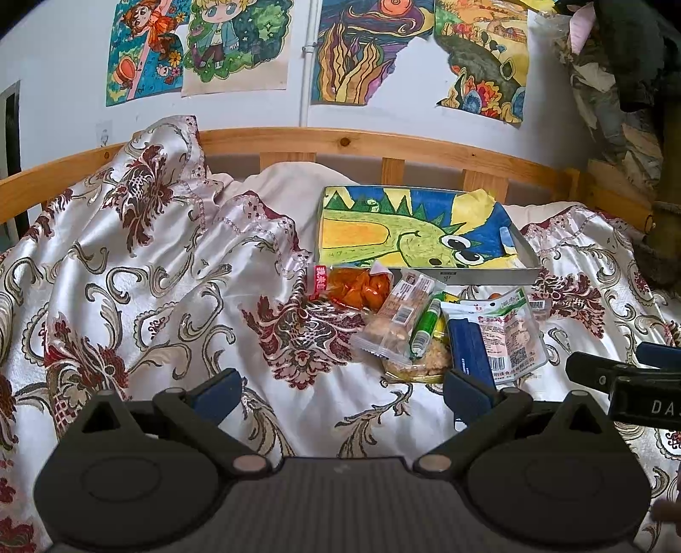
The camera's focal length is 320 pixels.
What is the depth value of the spot at (196, 426)? Roughly is fine. Write numbers in words.

Seventy-one millimetres.

please estimate depth for the spot at (381, 404)
Roughly is fine. Write numbers in words.

Two hundred forty-four millimetres.

800 millimetres: is the spot at (445, 278) farther than that from the camera? Answer yes or no.

No.

Which of these is closer to the viewer: the spot at (130, 377) or the spot at (571, 81)?

The spot at (130, 377).

Distance of the spot at (445, 278) relative to the spot at (571, 81)? Roughly is fine. Write numbers in words.

Six hundred forty-one millimetres.

